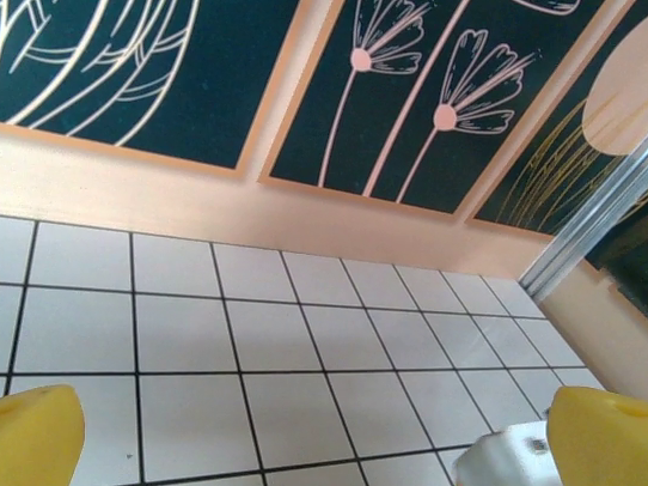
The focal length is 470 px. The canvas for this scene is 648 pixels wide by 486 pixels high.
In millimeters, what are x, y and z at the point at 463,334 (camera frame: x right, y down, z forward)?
(202, 133, 695)

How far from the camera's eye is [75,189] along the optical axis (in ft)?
1.644

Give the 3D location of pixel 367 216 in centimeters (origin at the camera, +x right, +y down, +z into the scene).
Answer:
(6.1, -3.8, 67.0)

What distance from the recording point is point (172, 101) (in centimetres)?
47.3

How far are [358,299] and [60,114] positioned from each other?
1.373 feet

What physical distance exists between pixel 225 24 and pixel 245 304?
0.984 feet

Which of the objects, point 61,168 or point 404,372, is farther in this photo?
point 404,372

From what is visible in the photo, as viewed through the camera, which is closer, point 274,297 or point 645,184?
point 274,297

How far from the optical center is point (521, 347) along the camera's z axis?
0.738 m

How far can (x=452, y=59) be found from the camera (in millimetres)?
547

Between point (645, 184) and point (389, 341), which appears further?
point (645, 184)

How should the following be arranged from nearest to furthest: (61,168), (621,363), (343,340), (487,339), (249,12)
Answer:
1. (249,12)
2. (61,168)
3. (343,340)
4. (487,339)
5. (621,363)

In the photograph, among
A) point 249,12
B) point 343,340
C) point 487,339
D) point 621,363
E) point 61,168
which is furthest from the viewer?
point 621,363

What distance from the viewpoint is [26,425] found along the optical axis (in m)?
0.076

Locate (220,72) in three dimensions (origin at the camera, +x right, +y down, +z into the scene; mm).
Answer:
(-104, -172, 470)

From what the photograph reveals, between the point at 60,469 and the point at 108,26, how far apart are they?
16.79 inches

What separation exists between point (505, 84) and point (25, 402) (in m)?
0.628

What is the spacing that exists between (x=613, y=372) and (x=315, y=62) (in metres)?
0.679

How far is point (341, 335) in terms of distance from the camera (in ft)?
1.910

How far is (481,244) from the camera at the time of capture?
0.800 metres

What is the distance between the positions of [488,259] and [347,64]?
1.548 ft

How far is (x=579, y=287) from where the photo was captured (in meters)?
0.844

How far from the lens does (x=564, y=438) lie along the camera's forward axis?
0.091m
